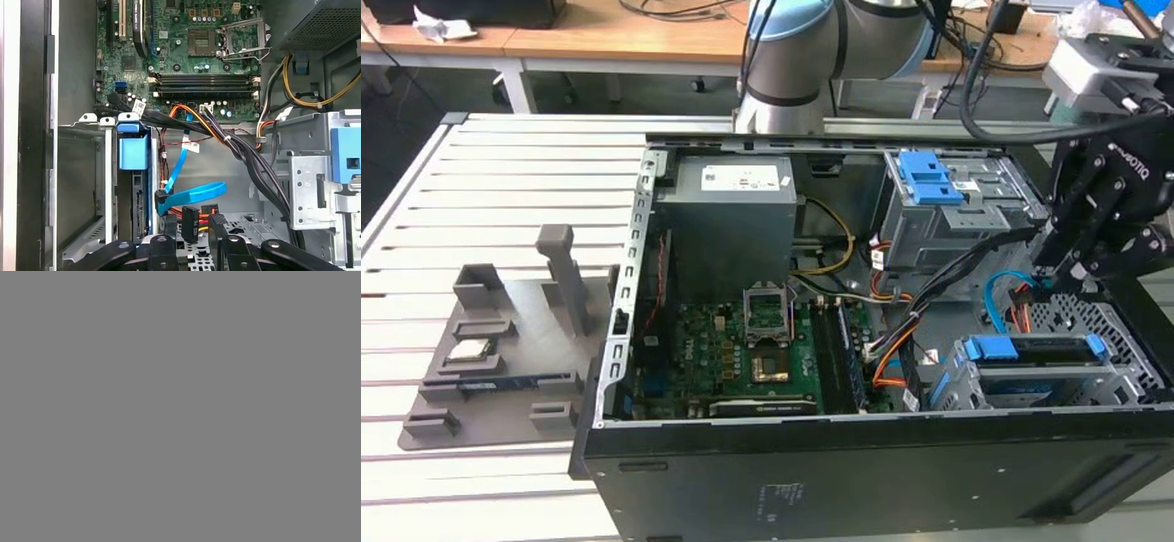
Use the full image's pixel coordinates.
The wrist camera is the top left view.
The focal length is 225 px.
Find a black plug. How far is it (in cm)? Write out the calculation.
Location: (191, 223)
Edges: (188, 242), (191, 206)
Span in pixels = √((191 - 188)² + (242 - 206)²) = 36 px
Real span ≈ 2.6 cm
Depth = focal length · real span / span in pixels = 225 · 2.6 / 36 = 16.2 cm
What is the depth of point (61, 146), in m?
0.24
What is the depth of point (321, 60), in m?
0.35
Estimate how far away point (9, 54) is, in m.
0.35
